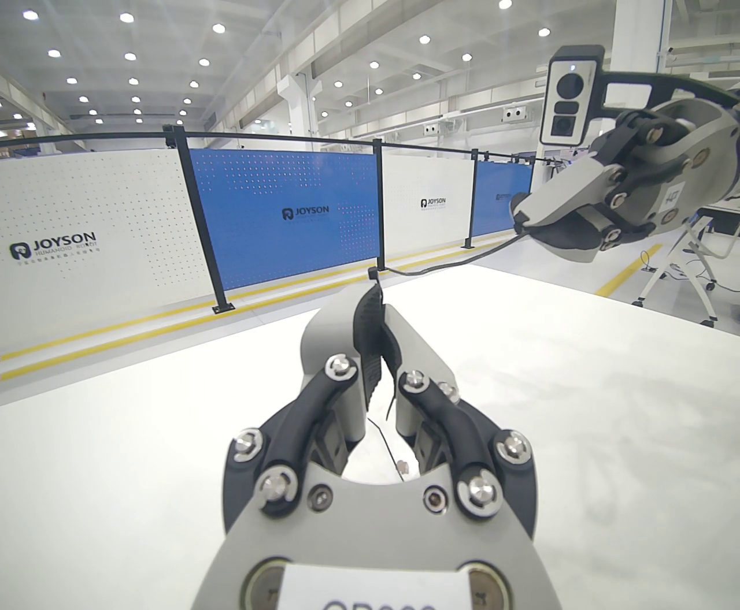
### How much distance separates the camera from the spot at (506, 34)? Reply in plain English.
The distance between the lens and the spot at (506, 34) is 4.07 meters.

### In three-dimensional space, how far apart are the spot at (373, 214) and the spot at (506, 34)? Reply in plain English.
The direct distance between the spot at (373, 214) and the spot at (506, 34) works out to 4.40 meters.

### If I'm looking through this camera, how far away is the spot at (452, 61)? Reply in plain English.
The spot at (452, 61) is at a depth of 4.51 meters.

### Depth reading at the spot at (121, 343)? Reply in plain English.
The range from the camera to the spot at (121, 343) is 1.62 meters.

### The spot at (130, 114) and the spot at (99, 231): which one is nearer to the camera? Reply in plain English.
In the depth comparison of the spot at (130, 114) and the spot at (99, 231), the closer one is the spot at (99, 231).

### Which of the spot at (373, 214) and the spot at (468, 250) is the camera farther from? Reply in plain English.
Of the spot at (373, 214) and the spot at (468, 250), the one with the larger depth is the spot at (468, 250).

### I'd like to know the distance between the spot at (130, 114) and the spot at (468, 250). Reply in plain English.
The 3D distance between the spot at (130, 114) and the spot at (468, 250) comes to 6.94 meters.

